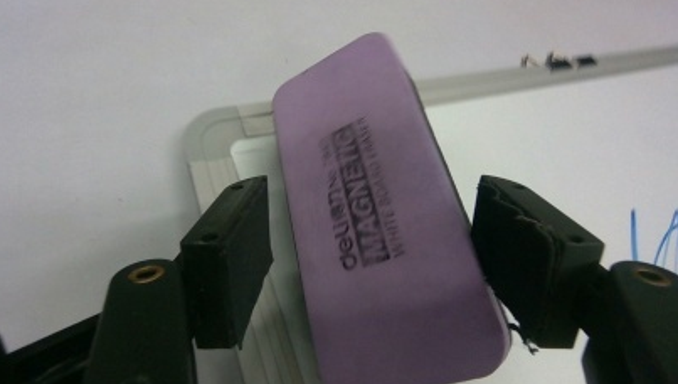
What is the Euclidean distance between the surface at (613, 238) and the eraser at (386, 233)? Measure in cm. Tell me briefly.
14.3 cm or so.

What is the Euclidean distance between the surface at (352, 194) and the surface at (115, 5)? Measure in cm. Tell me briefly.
18.2 cm or so.

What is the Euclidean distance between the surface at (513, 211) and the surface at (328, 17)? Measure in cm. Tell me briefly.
18.8 cm or so.

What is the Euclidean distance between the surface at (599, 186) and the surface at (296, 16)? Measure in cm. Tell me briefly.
19.2 cm or so.

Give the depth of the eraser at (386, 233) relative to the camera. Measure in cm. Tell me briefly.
Depth: 9.4 cm.

